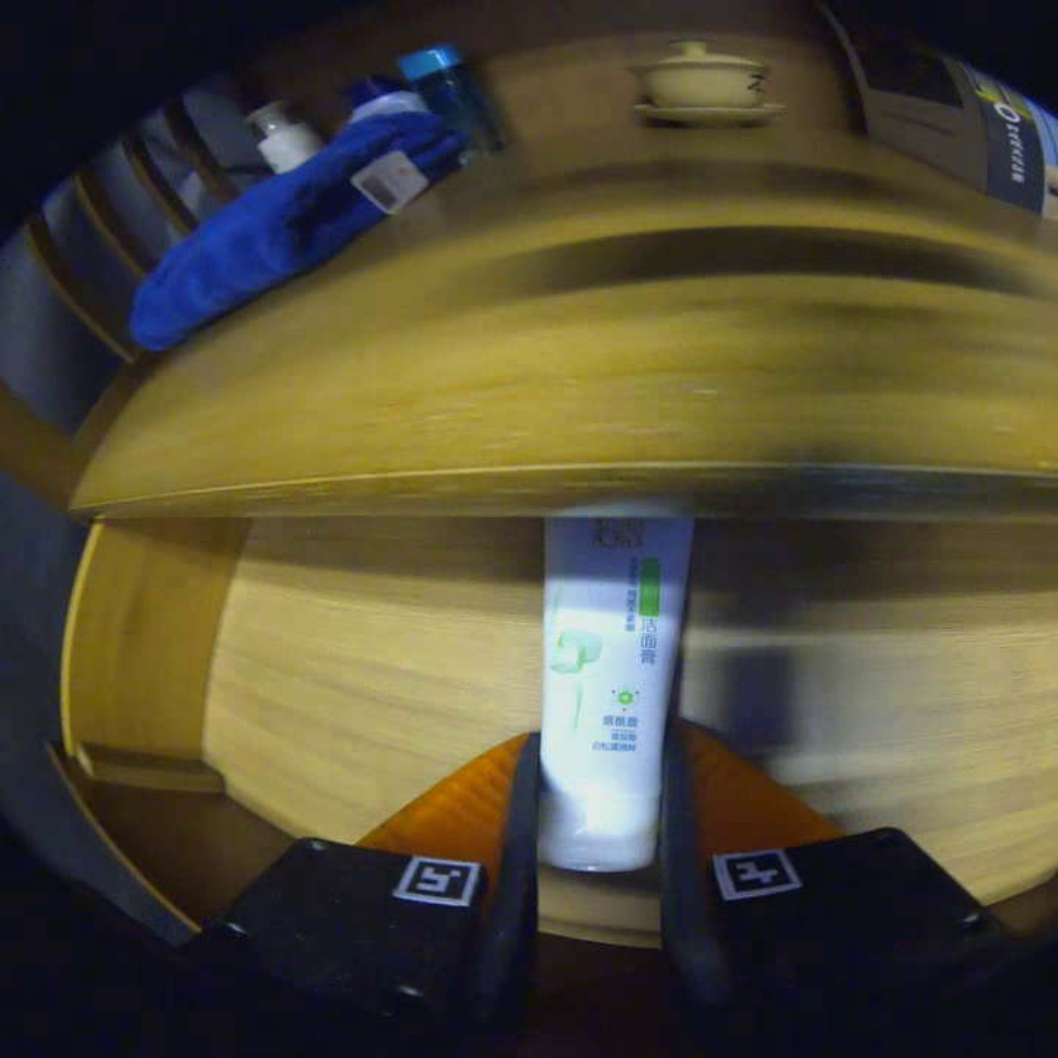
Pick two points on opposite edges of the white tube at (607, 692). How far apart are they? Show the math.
True size ≈ 3.6 cm
Edges: (543, 690), (675, 695)
Size in the image = √((675 - 543)² + (695 - 690)²) = 132 px
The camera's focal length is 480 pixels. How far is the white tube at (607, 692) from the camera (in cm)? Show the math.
Distance from the camera = focal length × true size / size in the image = 480 × 3.6 / 132 = 13.1 cm
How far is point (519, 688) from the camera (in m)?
0.185
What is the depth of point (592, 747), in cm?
12.0
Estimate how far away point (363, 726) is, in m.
0.190
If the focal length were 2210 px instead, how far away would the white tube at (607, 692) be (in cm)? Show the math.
Distance from the camera = focal length × true size / size in the image = 2210 × 3.6 / 132 = 60.3 cm
